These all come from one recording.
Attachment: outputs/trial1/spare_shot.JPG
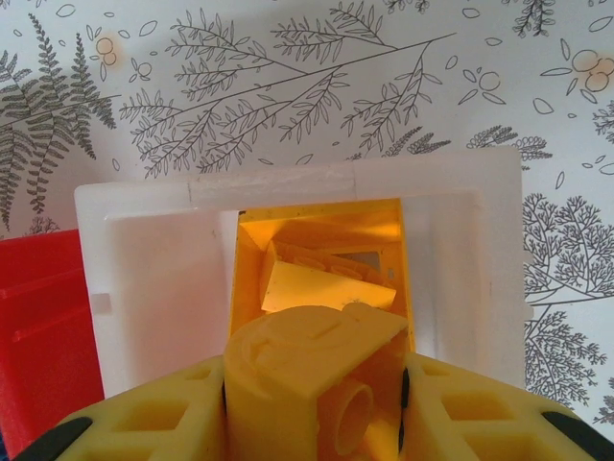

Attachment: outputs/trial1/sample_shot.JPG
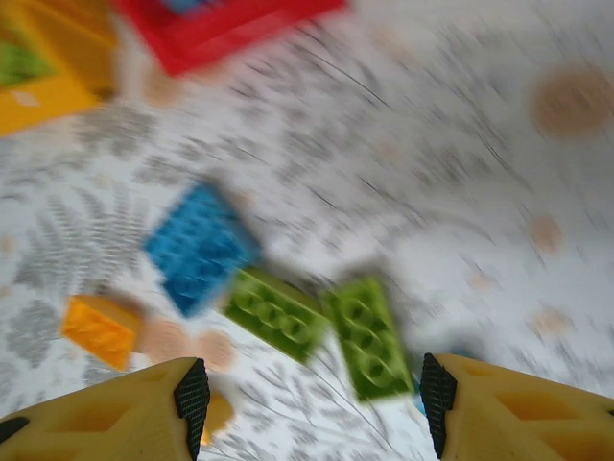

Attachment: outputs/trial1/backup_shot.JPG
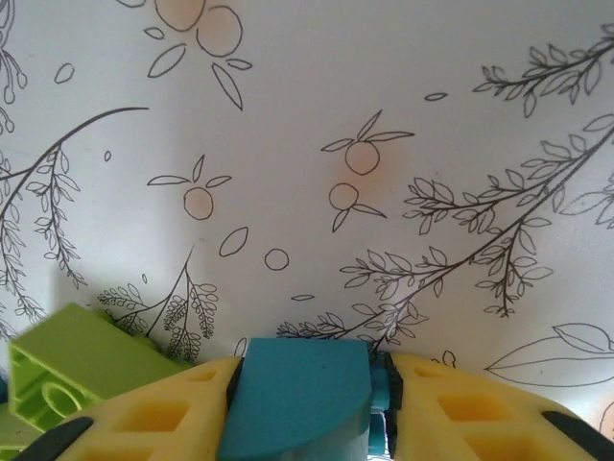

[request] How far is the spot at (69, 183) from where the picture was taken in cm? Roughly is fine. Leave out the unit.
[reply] 10
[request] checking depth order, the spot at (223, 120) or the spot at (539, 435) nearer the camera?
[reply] spot at (539, 435)
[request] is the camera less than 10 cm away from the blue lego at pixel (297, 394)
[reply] Yes
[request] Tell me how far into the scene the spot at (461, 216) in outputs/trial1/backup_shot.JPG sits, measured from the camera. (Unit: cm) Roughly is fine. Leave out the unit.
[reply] 7
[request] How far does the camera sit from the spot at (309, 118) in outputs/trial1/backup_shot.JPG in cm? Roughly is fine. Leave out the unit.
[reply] 7
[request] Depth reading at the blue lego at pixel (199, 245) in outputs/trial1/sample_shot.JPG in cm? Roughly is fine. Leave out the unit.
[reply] 24
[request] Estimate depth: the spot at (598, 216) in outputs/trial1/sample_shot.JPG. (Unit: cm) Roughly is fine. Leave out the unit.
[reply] 18
